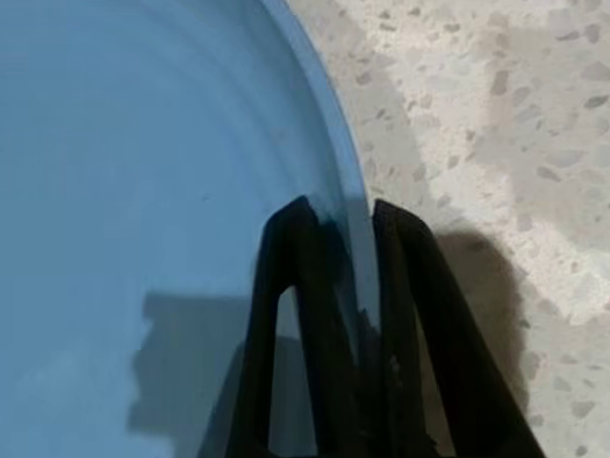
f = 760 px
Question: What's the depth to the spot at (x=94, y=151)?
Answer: ~159 mm

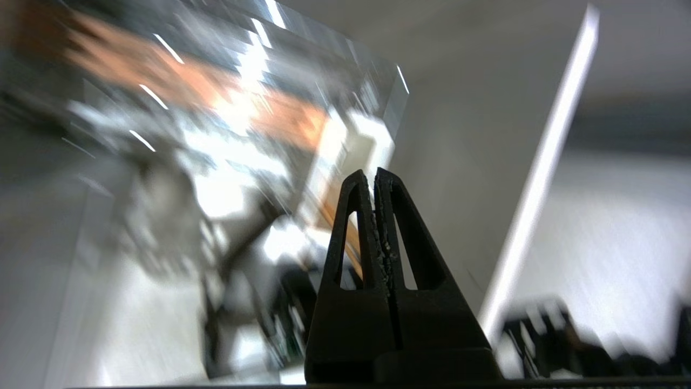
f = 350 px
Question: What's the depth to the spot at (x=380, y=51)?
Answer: ~467 mm

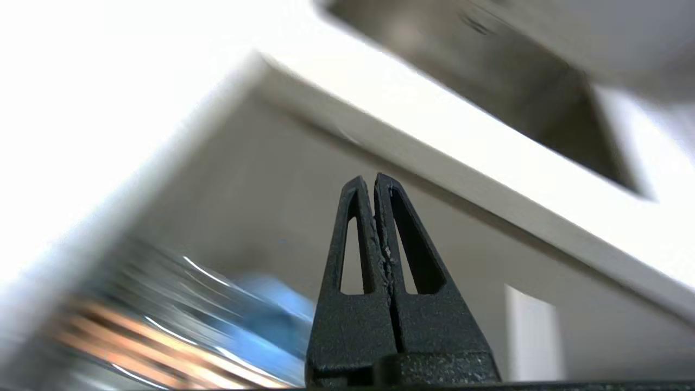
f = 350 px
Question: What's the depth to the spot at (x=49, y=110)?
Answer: ~229 mm

